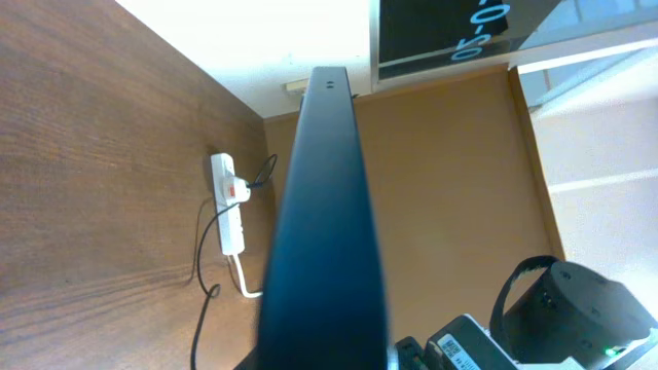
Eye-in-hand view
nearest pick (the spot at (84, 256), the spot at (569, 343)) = the spot at (569, 343)
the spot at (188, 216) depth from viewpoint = 22.2 in
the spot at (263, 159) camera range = 40.6 in
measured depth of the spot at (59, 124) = 13.9 in
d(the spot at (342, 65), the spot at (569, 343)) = 28.7 in
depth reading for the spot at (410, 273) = 38.5 in
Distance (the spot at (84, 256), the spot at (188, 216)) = 8.4 in
